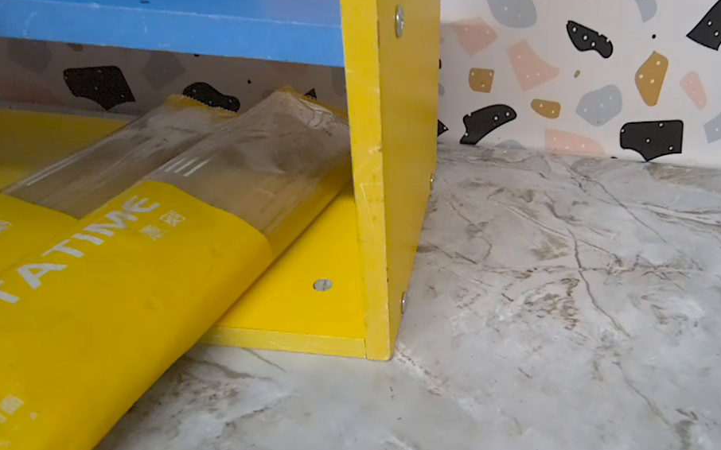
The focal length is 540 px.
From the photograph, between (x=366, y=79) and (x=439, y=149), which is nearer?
(x=366, y=79)

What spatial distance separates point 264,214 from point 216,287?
52mm

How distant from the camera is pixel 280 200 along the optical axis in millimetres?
315

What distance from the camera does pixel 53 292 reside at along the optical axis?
238mm

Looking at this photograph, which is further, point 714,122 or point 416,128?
point 714,122

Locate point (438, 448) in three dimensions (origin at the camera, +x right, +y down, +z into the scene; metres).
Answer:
(0.033, 0.089, 0.218)

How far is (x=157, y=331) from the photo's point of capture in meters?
0.242

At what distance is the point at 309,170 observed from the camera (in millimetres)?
342

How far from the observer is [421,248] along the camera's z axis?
1.103 feet

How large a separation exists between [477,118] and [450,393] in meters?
0.299

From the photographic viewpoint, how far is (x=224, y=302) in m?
0.271

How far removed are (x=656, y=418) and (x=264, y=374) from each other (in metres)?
0.184

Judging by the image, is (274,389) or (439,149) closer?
(274,389)

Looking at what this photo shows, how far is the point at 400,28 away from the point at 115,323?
0.156 metres

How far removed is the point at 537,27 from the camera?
1.422 ft

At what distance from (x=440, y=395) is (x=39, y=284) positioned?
165mm

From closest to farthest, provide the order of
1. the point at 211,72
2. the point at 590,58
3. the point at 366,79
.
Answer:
1. the point at 366,79
2. the point at 590,58
3. the point at 211,72

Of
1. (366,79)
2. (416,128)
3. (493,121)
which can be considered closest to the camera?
(366,79)

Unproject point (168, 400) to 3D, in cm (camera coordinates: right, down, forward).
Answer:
(-8.1, 7.3, 25.5)

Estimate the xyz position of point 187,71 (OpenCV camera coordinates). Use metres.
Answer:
(-0.143, -0.124, 0.537)

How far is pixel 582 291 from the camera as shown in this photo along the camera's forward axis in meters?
0.291

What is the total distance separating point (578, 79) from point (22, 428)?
0.423 metres

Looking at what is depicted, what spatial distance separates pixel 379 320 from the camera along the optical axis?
0.810ft
